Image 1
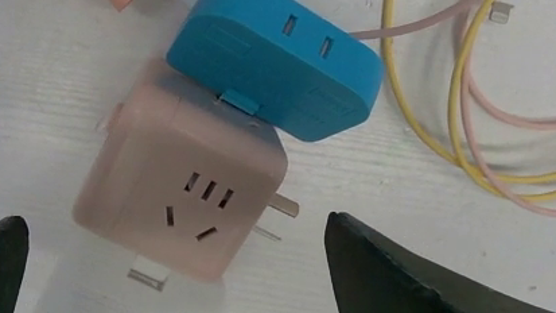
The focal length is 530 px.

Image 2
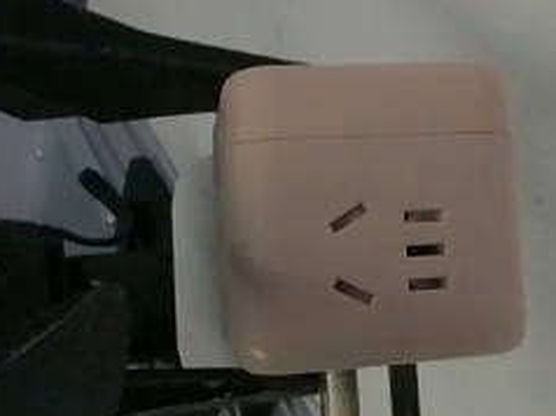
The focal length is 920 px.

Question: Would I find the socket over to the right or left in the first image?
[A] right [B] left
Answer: B

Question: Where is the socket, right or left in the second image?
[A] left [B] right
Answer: B

